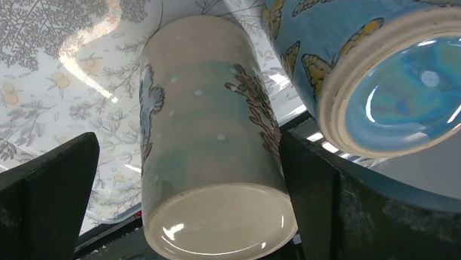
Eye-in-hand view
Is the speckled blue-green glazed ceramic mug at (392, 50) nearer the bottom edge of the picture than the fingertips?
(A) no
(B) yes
(A) no
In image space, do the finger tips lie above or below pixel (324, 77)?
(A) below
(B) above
(A) below
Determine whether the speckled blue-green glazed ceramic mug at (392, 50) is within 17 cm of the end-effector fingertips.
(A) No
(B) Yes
(B) Yes
